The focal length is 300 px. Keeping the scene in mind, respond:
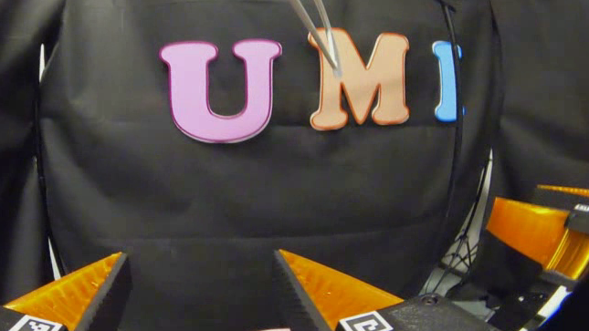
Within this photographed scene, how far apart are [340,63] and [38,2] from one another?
2.618 ft

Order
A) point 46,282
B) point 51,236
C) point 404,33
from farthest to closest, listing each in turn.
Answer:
point 404,33 > point 51,236 > point 46,282

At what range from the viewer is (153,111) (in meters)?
0.627

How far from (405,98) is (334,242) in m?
0.503

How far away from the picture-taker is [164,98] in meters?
0.634

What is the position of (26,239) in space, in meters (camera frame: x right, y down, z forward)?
(-0.606, 0.244, 0.463)

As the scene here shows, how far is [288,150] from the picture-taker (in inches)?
29.19

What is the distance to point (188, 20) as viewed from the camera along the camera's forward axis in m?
0.610

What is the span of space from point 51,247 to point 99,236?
0.562ft

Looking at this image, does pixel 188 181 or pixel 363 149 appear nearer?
pixel 188 181

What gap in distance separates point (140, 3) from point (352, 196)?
831 millimetres

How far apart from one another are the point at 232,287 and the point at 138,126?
571 mm

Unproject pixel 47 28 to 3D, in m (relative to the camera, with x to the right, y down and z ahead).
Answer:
(-0.565, -0.367, 0.432)

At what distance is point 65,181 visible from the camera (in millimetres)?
562

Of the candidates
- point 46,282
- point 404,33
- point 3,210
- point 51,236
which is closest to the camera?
point 3,210

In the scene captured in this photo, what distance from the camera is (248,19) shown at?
0.648 meters

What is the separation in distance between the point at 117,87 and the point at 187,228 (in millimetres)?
447

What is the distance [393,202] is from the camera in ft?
2.792

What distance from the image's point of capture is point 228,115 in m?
0.687

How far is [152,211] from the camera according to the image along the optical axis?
0.663 metres

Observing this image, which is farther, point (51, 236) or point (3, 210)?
point (51, 236)

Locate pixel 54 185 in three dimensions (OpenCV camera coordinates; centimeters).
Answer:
(-58.9, 8.4, 55.2)
